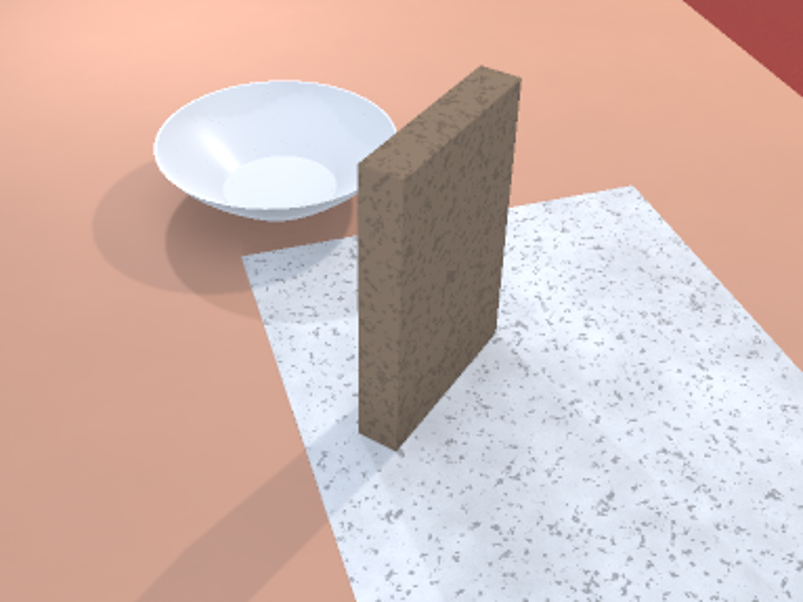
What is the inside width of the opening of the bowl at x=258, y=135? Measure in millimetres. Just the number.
160

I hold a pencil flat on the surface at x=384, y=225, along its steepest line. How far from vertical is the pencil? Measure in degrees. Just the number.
0

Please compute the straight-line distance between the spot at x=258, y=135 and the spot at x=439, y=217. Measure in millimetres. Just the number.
306

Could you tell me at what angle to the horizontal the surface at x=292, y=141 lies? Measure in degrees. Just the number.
39

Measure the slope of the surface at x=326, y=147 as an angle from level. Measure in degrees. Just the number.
39

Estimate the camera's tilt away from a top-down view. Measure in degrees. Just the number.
49

